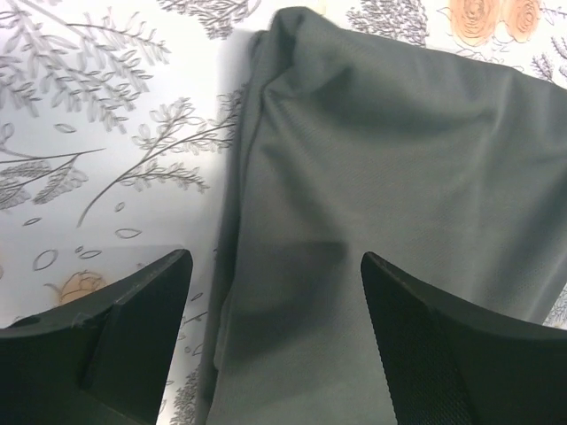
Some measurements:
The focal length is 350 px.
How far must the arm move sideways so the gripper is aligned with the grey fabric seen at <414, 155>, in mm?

right: 66

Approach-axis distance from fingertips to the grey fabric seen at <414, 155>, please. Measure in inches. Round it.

2

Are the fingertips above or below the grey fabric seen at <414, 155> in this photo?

below

